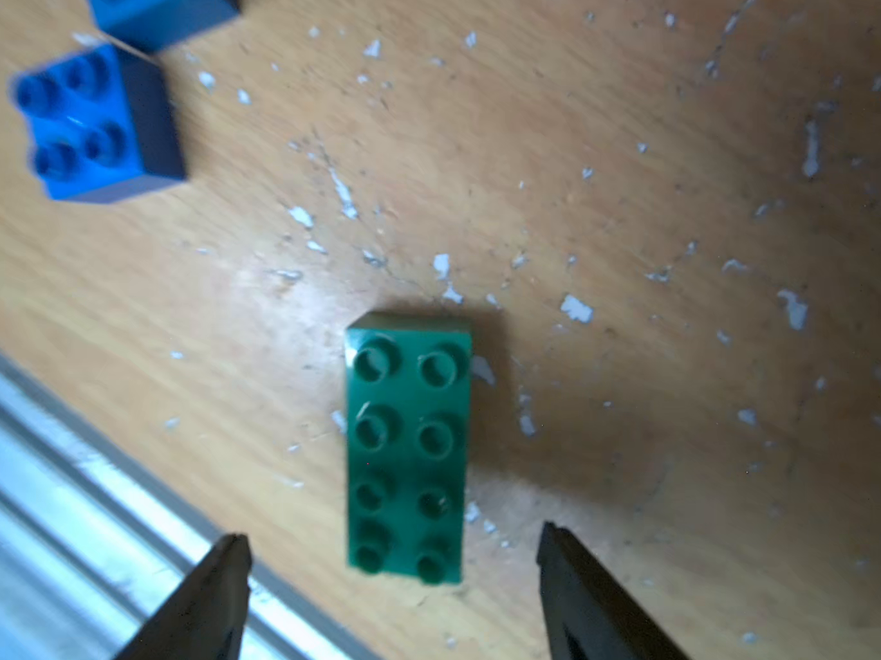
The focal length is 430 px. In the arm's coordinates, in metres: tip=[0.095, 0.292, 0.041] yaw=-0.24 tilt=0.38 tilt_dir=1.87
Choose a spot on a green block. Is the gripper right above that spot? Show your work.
Green block: at (407, 356)
Going straight down, the gripper lands at: (396, 514)
Offset right in the picture ≈ 0.002 m
Offset up in the picture ≈ 0.039 m
Picture right, in the arm's axes = (cos(yaw), sin(yaw)) = (cos(-0.24), sin(-0.24)) = (0.971, -0.238)
Picture up, in the arm's axes = (-sin(yaw), cos(yaw)) = (0.238, 0.971)
Move = offset right · picture right + offset up · picture up = 0.002 · (0.971, -0.238) + 0.039 · (0.238, 0.971) = (0.011, 0.037) m
Goal = tip + move = (0.095, 0.292) + (0.011, 0.037) = (0.106, 0.329) m
Length of the move = √(0.011² + 0.037²) = 0.039 m
Lined up (within 0.02 m)? 0.039 ≥ 0.02, so no
